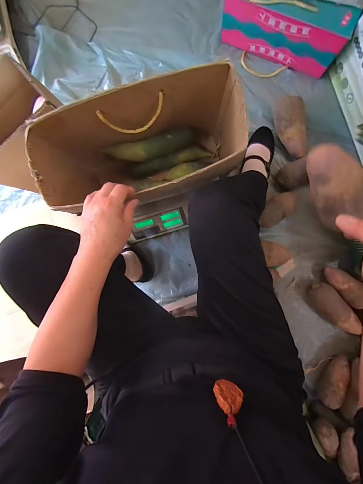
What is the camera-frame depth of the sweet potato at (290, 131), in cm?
64.6
